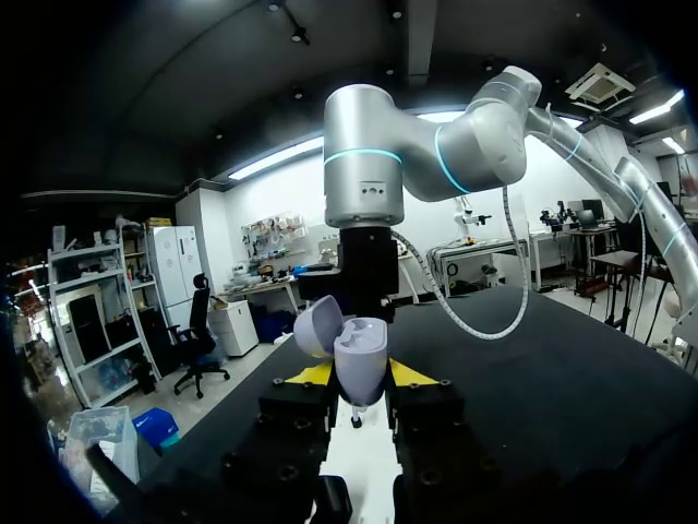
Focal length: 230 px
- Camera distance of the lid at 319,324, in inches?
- 4.1 in
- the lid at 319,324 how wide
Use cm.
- 2.4 cm
